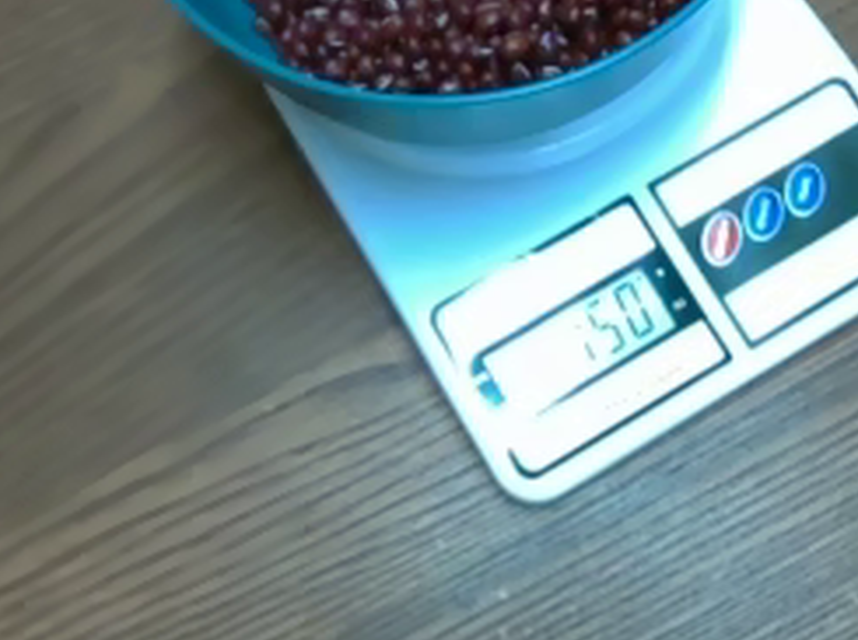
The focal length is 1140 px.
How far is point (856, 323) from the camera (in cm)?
33.8
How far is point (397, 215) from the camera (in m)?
0.33
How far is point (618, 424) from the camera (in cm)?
31.7
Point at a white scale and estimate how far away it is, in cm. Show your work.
Location: (618, 260)
Edges: (397, 308), (835, 45)
Span in the image = sqrt((835 - 397)^2 + (308 - 45)^2) = 511 px
Real span ≈ 15.1 cm
Depth = focal length * real span / span in the image = 1140 * 15.1 / 511 = 33.7 cm
